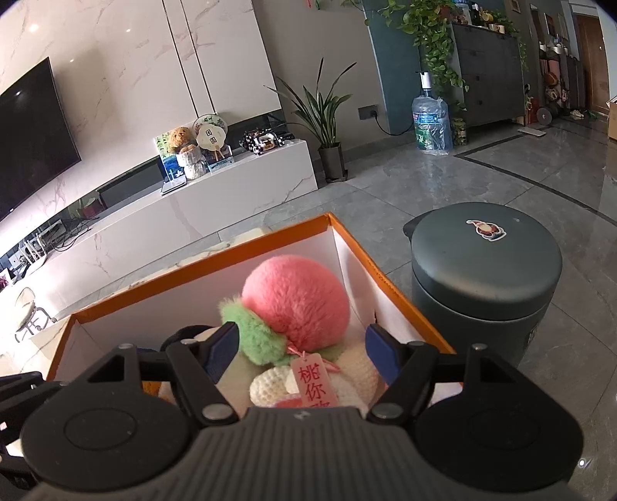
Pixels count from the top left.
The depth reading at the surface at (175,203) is one hundred thirty-five centimetres.
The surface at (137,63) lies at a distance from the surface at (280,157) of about one hundred one centimetres.
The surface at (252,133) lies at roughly one hundred fifty-six centimetres from the camera.
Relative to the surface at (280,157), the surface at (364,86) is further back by twenty-five centimetres.
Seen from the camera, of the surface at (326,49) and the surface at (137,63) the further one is the surface at (326,49).
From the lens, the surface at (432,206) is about one hundred twenty-two centimetres away.
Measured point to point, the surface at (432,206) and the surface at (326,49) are one hundred twenty-one centimetres apart.
